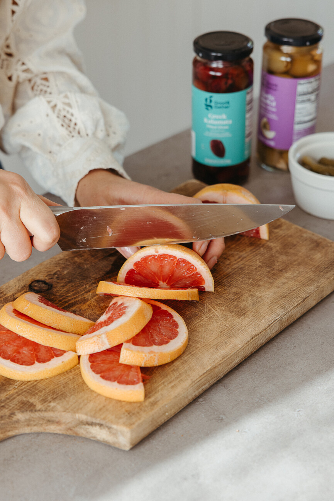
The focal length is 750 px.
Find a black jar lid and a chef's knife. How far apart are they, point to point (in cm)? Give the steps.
Black jar lid: pixel (222, 46), depth ≈ 73.9 cm
Chef's knife: pixel (158, 223), depth ≈ 67.2 cm
Gap across the image ≈ 18.7 cm
Depth gap = 73.9 − 67.2 = 6.7 cm
Total distance = √(gap across the image² + depth gap²) = √(18.7² + 6.7²) = 19.9 cm
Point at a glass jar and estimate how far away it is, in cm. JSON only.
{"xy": [288, 88], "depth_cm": 77.9}
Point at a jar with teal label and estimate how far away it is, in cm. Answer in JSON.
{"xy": [221, 107], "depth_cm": 76.4}
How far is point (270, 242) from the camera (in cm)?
72.5
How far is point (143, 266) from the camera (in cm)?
66.6
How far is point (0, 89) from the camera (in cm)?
78.4
